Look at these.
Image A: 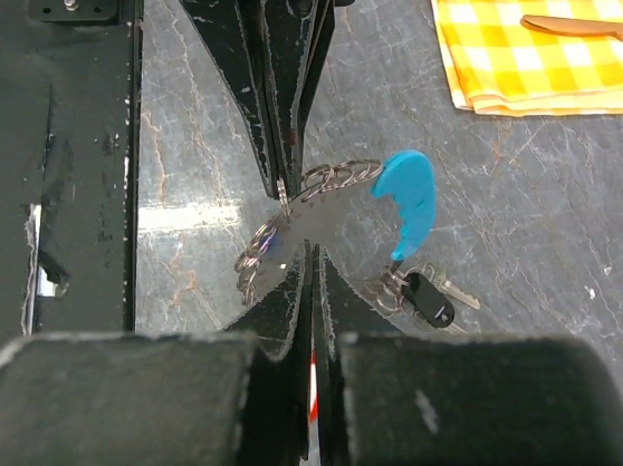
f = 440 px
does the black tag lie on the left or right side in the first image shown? right
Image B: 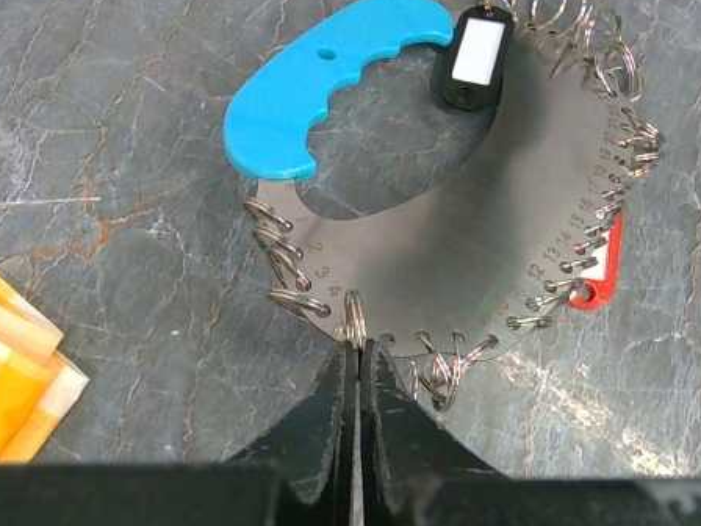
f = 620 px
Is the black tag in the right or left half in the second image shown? right
